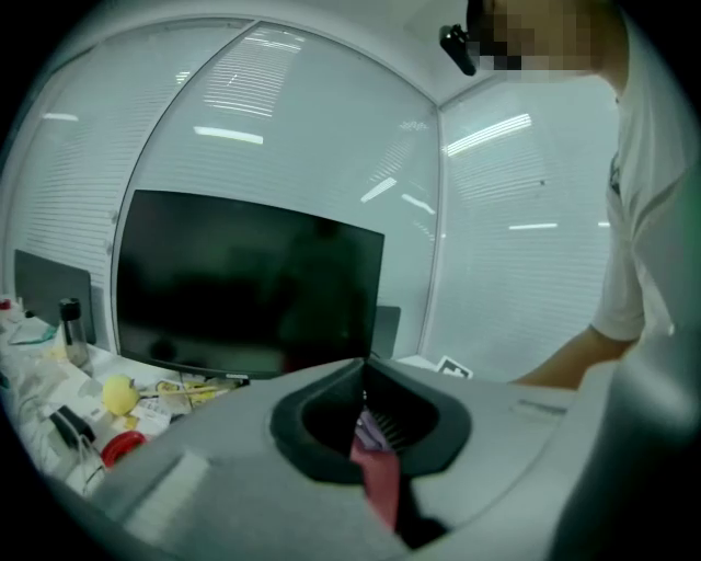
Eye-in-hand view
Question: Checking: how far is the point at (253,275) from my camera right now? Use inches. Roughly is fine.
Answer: 12 in

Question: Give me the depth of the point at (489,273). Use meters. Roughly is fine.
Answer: 0.59 m

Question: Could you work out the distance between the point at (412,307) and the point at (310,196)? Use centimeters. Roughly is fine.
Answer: 64 cm

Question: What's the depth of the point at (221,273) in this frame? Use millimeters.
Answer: 276 mm

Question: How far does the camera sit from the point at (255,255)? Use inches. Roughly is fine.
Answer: 12 in

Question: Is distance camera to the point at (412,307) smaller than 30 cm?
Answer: nope

